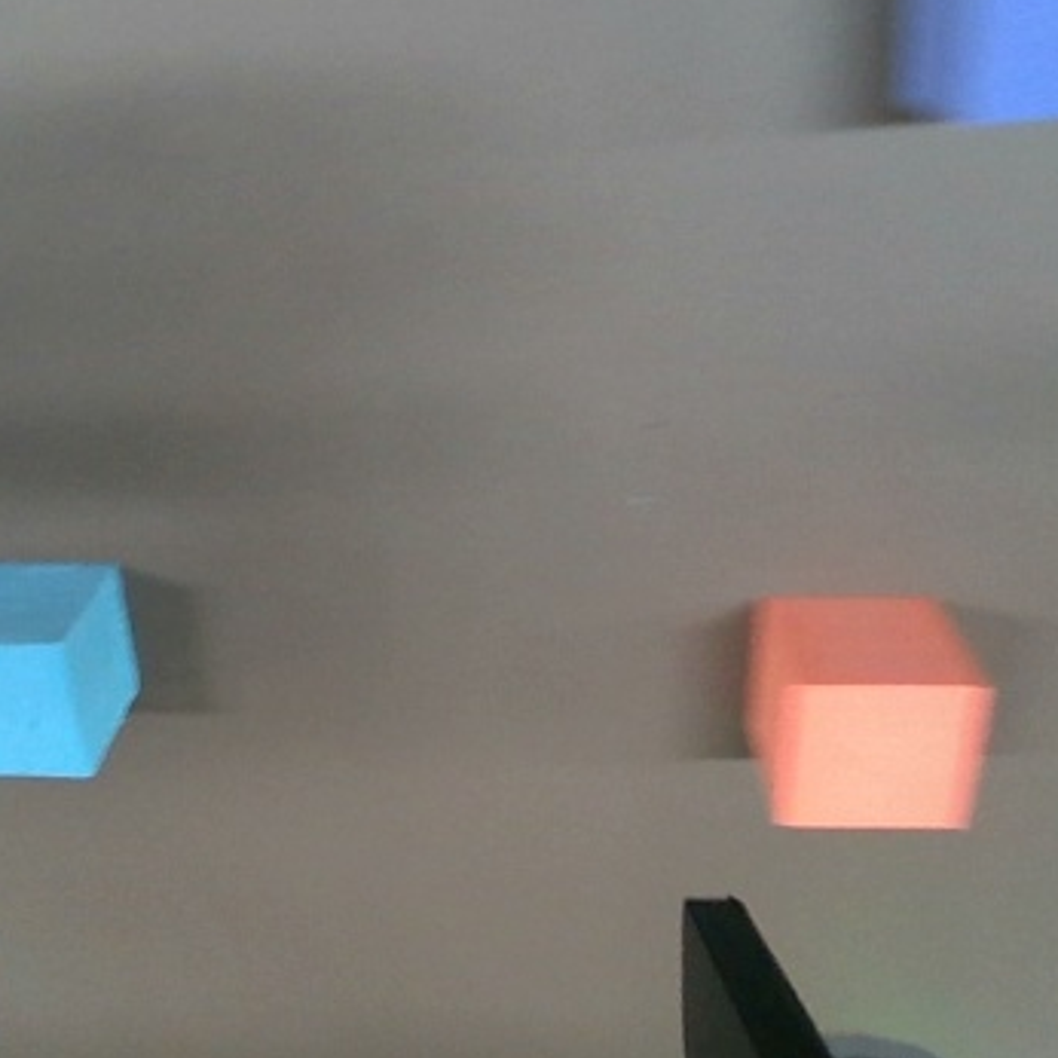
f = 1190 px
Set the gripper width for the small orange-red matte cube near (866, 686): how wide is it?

0.085 m

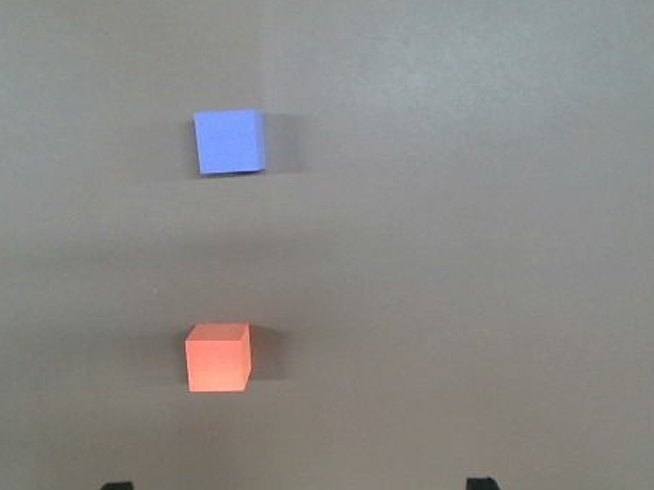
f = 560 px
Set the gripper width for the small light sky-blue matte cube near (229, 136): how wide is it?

0.066 m

